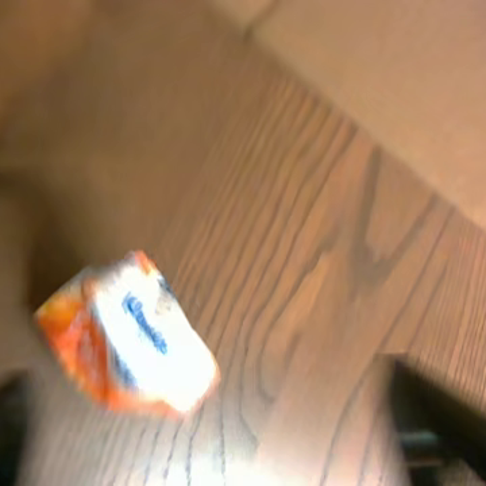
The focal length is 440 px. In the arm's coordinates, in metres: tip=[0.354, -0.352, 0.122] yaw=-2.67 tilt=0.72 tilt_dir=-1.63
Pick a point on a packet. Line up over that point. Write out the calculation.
Packet: at (105, 312)
Going straight down, the gripper lands at: (88, 354)
Gap right in the image ≈ -0.003 m
Gap up in the image ≈ 0.019 m
Image right, in the arm's axes = (cos(yaw), sin(yaw)) = (cos(-2.67), sin(-2.67)) = (-0.891, -0.454)
Image up, in the arm's axes = (-sin(yaw), cos(yaw)) = (0.454, -0.891)
Move = gap right × image right + gap up × image up = -0.003 × (-0.891, -0.454) + 0.019 × (0.454, -0.891) = (0.011, -0.016) m
New position = tip + move = (0.354, -0.352) + (0.011, -0.016) = (0.365, -0.368) m
Length of the move = √(0.011² + (-0.016)²) = 0.019 m
Lined up already (within 0.02 m)? 0.019 < 0.02, so yes
